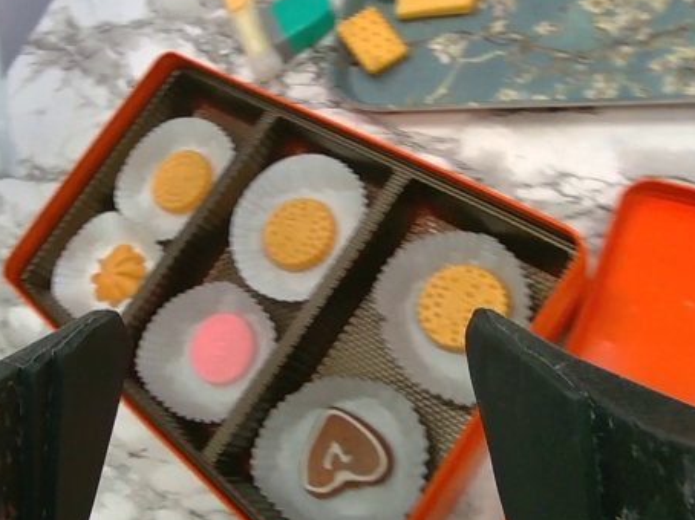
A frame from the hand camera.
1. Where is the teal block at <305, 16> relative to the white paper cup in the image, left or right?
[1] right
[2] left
[1]
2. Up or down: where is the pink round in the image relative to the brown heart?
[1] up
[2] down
[1]
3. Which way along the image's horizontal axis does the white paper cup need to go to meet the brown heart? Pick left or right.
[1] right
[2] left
[1]
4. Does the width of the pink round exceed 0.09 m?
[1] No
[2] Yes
[1]
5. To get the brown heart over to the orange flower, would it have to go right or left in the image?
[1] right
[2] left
[2]
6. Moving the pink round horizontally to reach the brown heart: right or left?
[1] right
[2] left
[1]
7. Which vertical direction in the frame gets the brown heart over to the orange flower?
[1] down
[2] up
[2]
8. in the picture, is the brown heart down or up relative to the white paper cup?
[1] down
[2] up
[1]
